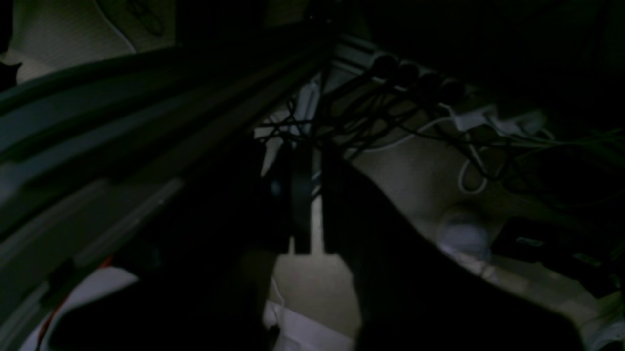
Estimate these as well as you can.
measured distance the surface at <125, 16> to the surface at <122, 20> - 0.9 centimetres.
distance camera to the surface at <125, 16> - 40.7 centimetres.
lens-to-surface at <131, 28> distance - 41.3 centimetres.
the surface at <122, 20> distance to camera - 41.1 centimetres.
